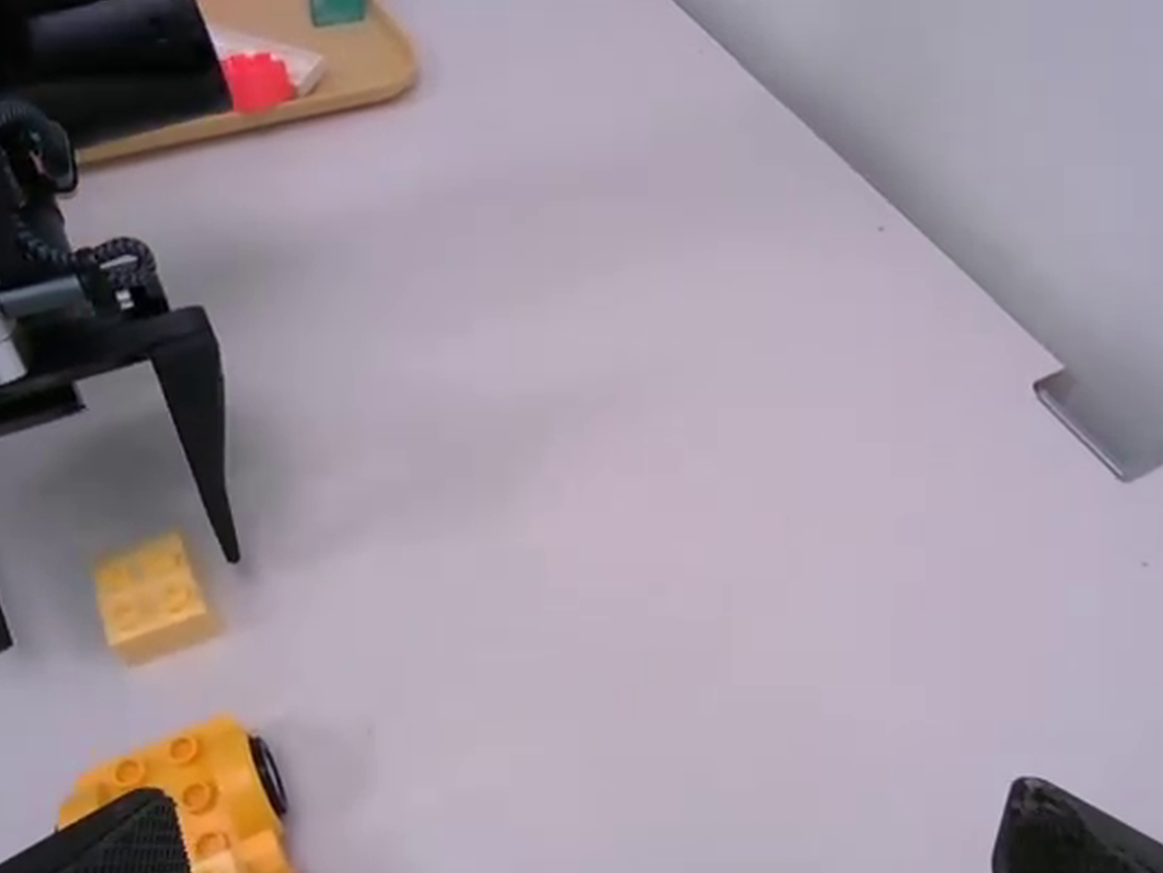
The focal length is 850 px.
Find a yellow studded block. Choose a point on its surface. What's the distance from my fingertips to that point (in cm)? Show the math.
Where the fingertips would meet: at (588, 832), depth: about 9.5 cm
Yellow studded block: at (154, 610), depth: about 29.0 cm
Ahead = object depth - fingertip depth = 29.0 - 9.5 = 19.5 cm
Right of the fingertips: about -14.7 cm
Down from the fingertips: about -0.4 cm
Distance = sqrt(ahead^2 + right^2 + down^2) = sqrt(19.5^2 + (-14.7)^2 + (-0.4)^2) = 24.4 cm
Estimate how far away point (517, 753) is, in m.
0.296
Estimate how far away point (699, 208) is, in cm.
46.8
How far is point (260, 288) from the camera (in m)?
0.402
